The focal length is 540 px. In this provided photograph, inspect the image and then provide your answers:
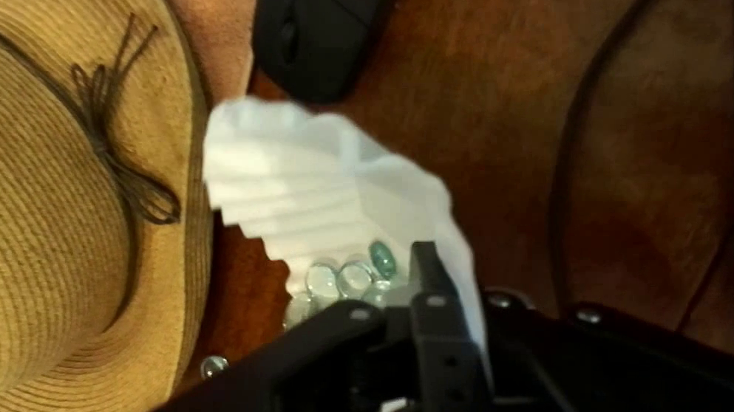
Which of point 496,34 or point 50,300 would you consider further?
point 50,300

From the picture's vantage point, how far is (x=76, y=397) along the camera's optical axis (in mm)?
326

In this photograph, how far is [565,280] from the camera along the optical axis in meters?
0.211

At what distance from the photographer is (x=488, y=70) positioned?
0.215 metres

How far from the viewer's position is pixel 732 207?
183 mm

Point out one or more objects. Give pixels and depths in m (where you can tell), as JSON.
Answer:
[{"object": "black mouse", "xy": [316, 26], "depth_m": 0.218}, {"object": "white pleated paper cup", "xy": [316, 182]}, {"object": "loose bead", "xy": [215, 367]}, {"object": "straw hat", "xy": [7, 196], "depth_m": 0.226}]

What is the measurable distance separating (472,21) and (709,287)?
0.416ft

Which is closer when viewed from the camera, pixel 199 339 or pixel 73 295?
pixel 73 295

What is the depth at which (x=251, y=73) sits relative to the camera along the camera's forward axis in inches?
10.41

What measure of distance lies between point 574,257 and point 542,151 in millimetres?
42

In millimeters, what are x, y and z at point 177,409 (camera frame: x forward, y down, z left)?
(88, 34, 32)

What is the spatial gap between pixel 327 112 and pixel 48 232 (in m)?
0.139

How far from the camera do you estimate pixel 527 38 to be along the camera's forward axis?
0.207 metres

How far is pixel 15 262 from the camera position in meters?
0.227

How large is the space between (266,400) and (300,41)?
0.549 feet

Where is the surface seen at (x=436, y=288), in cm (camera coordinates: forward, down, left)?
(13.6, 2.1, -1.7)

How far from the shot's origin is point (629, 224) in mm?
199

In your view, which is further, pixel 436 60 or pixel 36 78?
pixel 36 78
